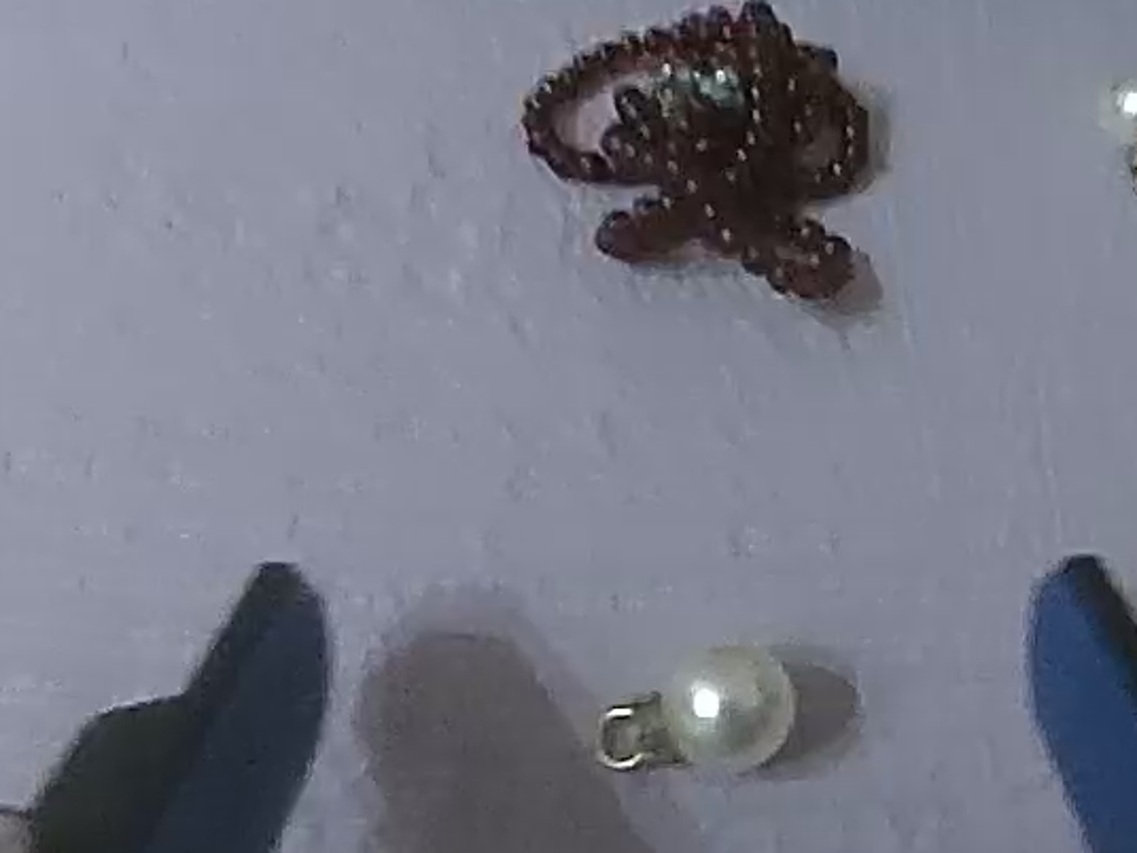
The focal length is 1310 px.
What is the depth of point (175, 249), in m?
0.161
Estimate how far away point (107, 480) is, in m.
0.139
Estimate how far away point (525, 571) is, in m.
0.139
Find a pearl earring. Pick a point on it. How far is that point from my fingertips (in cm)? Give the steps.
Where the fingertips would meet: pixel (682, 608), depth ≈ 13.1 cm
Pearl earring: pixel (730, 703), depth ≈ 12.4 cm
Ahead = object depth − fingertip depth = 12.4 − 13.1 = -0.7 cm
Right of the fingertips ≈ 0.5 cm
Down from the fingertips ≈ 0.8 cm
Straight-line distance = √(ahead² + right² + down²) = √((-0.7)² + 0.5² + 0.8²) = 1.2 cm
